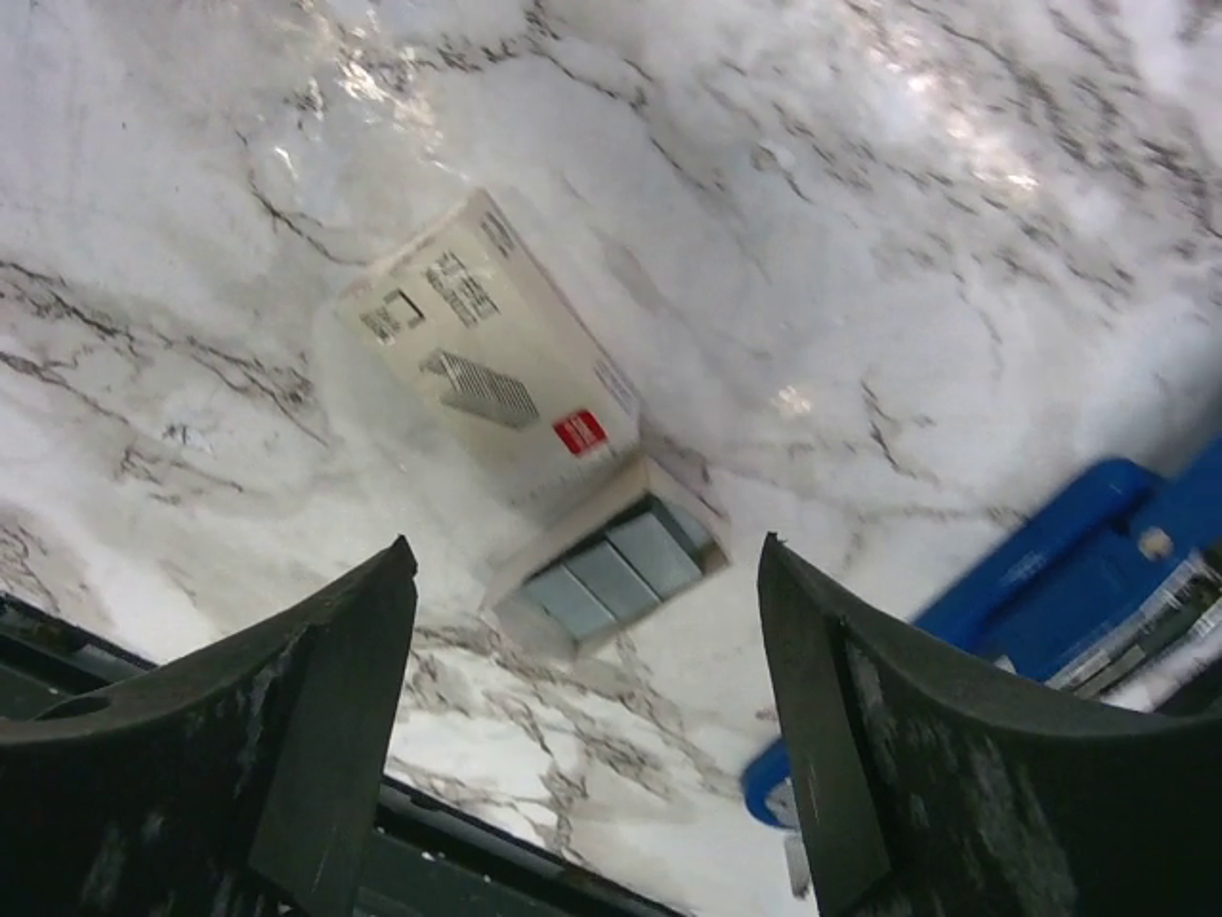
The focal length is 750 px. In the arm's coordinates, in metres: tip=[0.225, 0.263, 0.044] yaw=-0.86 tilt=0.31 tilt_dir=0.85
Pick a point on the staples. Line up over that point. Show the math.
Staples: pixel (615, 564)
Going straight down, the gripper lands at: (591, 505)
Gap right in the image ≈ 0.005 m
Gap up in the image ≈ -0.014 m
Image right, in the arm's axes = (cos(yaw), sin(yaw)) = (cos(-0.86), sin(-0.86)) = (0.652, -0.758)
Image up, in the arm's axes = (-sin(yaw), cos(yaw)) = (0.758, 0.652)
Move = gap right × image right + gap up × image up = 0.005 × (0.652, -0.758) + (-0.014) × (0.758, 0.652) = (-0.007, -0.013) m
Target = tip + move = (0.225, 0.263) + (-0.007, -0.013) = (0.218, 0.250) m
Length of the move = √((-0.007)² + (-0.013)²) = 0.015 m
Lined up before the move (within 0.02 m)? 0.015 < 0.02, so yes
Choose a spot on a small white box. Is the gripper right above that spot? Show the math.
Small white box: pixel (501, 348)
Going straight down, the gripper lands at: (591, 505)
Gap right in the image ≈ -0.015 m
Gap up in the image ≈ 0.041 m
Image right, in the arm's axes = (cos(yaw), sin(yaw)) = (cos(-0.86), sin(-0.86)) = (0.652, -0.758)
Image up, in the arm's axes = (-sin(yaw), cos(yaw)) = (0.758, 0.652)
Move = gap right × image right + gap up × image up = -0.015 × (0.652, -0.758) + 0.041 × (0.758, 0.652) = (0.021, 0.038) m
Target = tip + move = (0.225, 0.263) + (0.021, 0.038) = (0.246, 0.301) m
Length of the move = √(0.021² + 0.038²) = 0.043 m
Lined up (within 0.02 m)? 0.043 ≥ 0.02, so no
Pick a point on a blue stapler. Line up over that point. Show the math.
Blue stapler: pixel (1070, 574)
Going straight down, the gripper lands at: (591, 505)
Gap right in the image ≈ 0.107 m
Gap up in the image ≈ -0.014 m
Image right, in the arm's axes = (cos(yaw), sin(yaw)) = (cos(-0.86), sin(-0.86)) = (0.652, -0.758)
Image up, in the arm's axes = (-sin(yaw), cos(yaw)) = (0.758, 0.652)
Move = gap right × image right + gap up × image up = 0.107 × (0.652, -0.758) + (-0.014) × (0.758, 0.652) = (0.059, -0.090) m
Target = tip + move = (0.225, 0.263) + (0.059, -0.090) = (0.284, 0.173) m
Length of the move = √(0.059² + (-0.090)²) = 0.108 m
Lined up before the move (within 0.02 m)? 0.108 ≥ 0.02, so no
